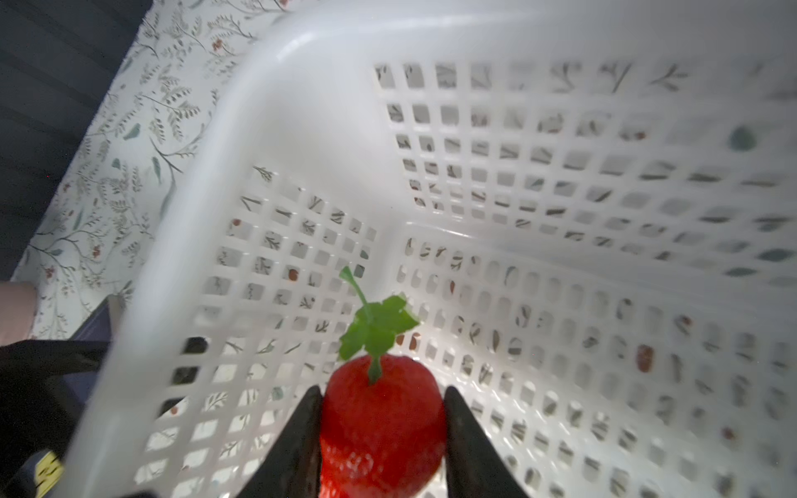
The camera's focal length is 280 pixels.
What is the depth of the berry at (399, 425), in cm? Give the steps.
Physical size: about 3.6 cm
Endpoints: (320, 425), (446, 425)
Size in the image = 446 - 320 = 126 px
Depth = focal length * physical size / size in the image = 280 * 3.6 / 126 = 8.0 cm
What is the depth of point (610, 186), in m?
0.09
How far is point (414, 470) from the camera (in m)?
0.07
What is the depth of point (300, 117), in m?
0.10
